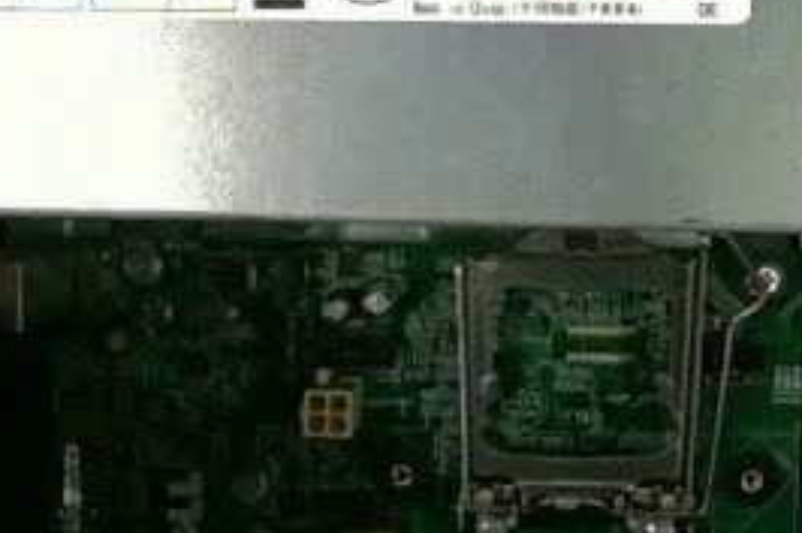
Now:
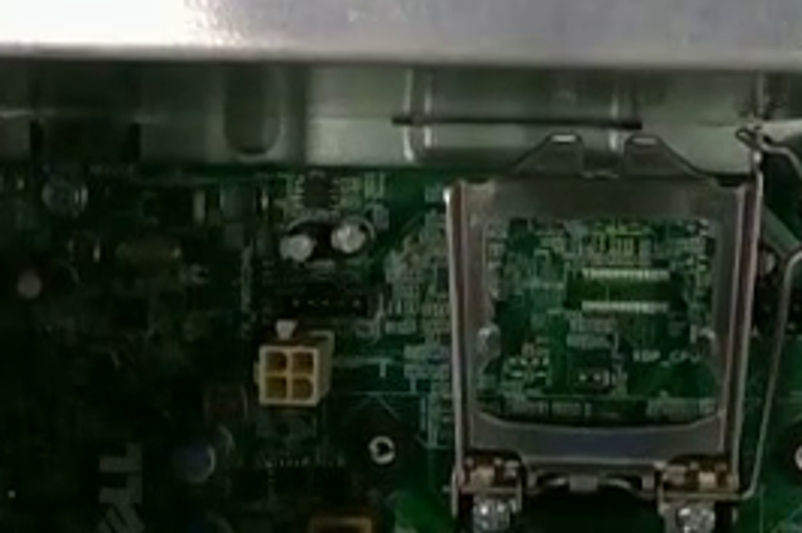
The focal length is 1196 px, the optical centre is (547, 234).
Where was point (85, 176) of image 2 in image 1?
[159, 250]
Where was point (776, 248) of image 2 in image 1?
[722, 309]
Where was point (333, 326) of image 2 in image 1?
[362, 374]
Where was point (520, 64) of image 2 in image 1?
[517, 224]
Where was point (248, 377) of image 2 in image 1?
[294, 416]
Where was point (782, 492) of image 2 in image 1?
[730, 510]
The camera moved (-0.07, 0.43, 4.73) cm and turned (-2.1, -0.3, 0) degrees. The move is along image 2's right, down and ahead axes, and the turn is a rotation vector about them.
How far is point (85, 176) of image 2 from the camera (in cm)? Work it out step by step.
Match in image 1: (159, 250)
Lens distortion: small
Without the rotation = (159, 250) rotated by (2.1, 0.3, 0) degrees = (166, 206)
Parallax in x = 166 - 85 = 81 px
Pixels from centre = 166 - 547 = -381 px
Depth = (focal length * move right - pixels from centre * move ahead) / parallax = (1196 * (-0.07) - (-381) * 4.73) / 81 = (-83.72 - (-1802.13)) / 81 = 1718.41 / 81 = 21.2 cm
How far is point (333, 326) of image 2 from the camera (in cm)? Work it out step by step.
Match in image 1: (362, 374)
Lens distortion: small
Without the rotation = (362, 374) rotated by (2.1, 0.3, 0) degrees = (369, 330)
Parallax in x = 369 - 333 = 36 px
Pixels from centre = 369 - 547 = -178 px
Depth = (focal length * move right - pixels from centre * move ahead) / parallax = (1196 * (-0.07) - (-178) * 4.73) / 36 = (-83.72 - (-841.94)) / 36 = 758.22 / 36 = 21.1 cm
